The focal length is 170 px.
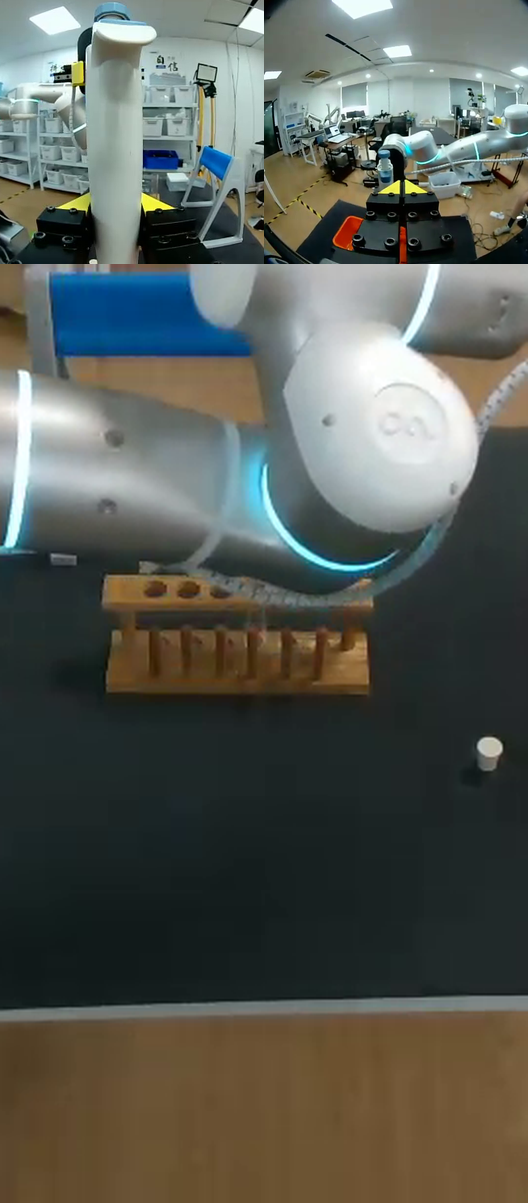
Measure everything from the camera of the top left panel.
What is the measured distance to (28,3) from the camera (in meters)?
1.397

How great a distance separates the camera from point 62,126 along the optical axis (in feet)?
8.076

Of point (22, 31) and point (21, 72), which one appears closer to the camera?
point (22, 31)

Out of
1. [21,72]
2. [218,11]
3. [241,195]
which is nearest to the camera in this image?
[241,195]

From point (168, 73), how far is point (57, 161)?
2.243m

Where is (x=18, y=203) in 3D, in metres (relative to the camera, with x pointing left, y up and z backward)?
(1.592, -1.022, -1.870)

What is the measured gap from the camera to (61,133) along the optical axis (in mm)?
2366

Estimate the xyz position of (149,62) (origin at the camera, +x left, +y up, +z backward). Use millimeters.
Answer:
(-310, 1153, -2672)

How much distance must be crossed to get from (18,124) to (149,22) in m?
2.712

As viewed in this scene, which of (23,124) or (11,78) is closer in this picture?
(23,124)

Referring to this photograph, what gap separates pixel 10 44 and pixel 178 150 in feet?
12.004

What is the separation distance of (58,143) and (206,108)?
102.21 inches

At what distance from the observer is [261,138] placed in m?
2.471

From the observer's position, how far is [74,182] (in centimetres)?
232.4

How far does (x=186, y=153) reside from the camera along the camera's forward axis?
2647 mm

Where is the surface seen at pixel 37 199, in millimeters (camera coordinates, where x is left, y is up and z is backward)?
(1376, -1013, -2097)

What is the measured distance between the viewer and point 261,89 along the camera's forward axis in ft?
8.000

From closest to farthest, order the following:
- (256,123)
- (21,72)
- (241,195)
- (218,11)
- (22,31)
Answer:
(241,195), (218,11), (22,31), (256,123), (21,72)

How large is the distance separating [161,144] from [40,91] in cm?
223.0

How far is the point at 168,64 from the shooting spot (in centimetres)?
263.3

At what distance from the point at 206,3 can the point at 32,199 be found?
142.73 inches

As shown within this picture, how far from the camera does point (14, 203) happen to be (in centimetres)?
185.1

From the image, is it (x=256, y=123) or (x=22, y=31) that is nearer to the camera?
(x=22, y=31)
